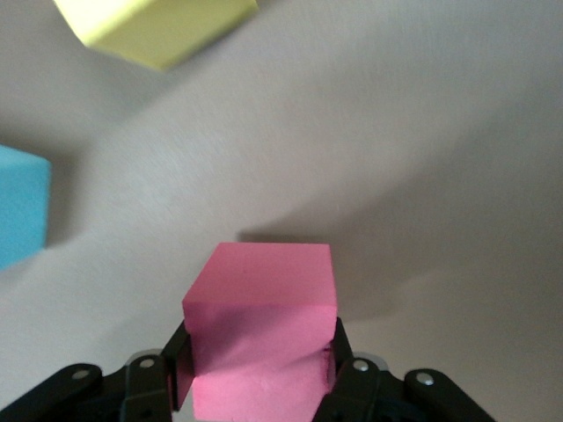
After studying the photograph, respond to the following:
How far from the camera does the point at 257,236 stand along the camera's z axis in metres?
0.20

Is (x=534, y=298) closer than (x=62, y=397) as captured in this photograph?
No

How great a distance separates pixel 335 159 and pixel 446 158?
0.190 feet

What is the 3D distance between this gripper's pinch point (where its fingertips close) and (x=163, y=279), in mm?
83

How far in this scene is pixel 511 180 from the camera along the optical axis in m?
0.18

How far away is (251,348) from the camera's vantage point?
0.440ft

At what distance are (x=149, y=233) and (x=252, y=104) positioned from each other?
98 mm

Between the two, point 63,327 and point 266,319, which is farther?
point 63,327

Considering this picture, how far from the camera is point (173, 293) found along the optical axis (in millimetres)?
214

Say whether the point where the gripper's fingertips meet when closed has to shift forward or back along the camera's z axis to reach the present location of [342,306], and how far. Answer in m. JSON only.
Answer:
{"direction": "forward", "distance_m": 0.042}

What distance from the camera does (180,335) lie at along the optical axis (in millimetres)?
137

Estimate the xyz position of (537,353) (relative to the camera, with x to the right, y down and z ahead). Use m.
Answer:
(0.153, 0.084, 0.204)

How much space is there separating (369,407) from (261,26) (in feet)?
0.55

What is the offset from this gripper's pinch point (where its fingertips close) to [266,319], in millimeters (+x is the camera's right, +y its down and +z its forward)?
(4, -22, -35)

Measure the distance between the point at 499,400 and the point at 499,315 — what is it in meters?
0.06

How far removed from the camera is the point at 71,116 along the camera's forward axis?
0.621ft

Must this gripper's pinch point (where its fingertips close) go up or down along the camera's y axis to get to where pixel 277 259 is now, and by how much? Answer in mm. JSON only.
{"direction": "up", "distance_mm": 41}

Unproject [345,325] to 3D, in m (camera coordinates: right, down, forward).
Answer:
(0.038, 0.068, 0.210)

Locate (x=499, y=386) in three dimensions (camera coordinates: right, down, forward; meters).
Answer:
(0.135, 0.108, 0.212)

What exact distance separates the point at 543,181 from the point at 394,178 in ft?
0.25

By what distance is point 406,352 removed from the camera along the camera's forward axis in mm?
211

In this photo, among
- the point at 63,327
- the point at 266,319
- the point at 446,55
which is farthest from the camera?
the point at 63,327

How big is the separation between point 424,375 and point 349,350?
0.03m

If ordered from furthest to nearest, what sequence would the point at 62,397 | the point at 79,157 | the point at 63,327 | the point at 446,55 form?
the point at 63,327 → the point at 79,157 → the point at 446,55 → the point at 62,397

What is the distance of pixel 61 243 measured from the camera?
0.21 m

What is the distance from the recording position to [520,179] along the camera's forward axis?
0.18 m
